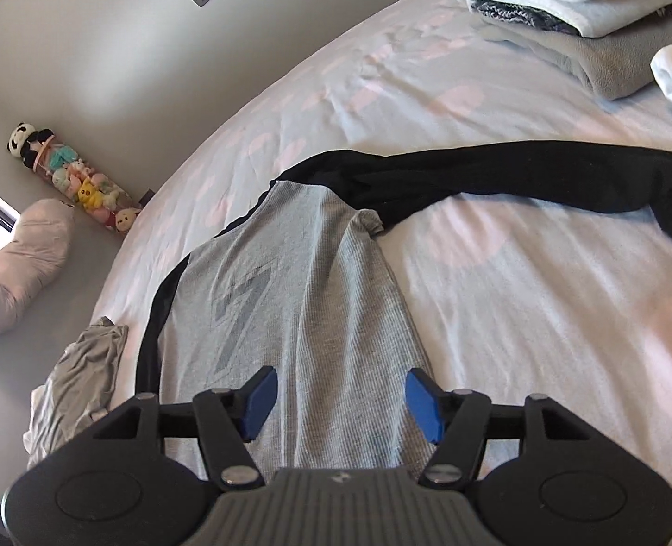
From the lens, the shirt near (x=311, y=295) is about 28.2 cm away.
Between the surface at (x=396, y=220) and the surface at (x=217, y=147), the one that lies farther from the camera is the surface at (x=217, y=147).
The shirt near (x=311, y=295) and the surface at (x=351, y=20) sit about 180.3 cm from each other.
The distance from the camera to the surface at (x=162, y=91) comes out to 161.4 cm.
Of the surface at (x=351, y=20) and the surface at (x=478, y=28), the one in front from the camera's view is the surface at (x=478, y=28).
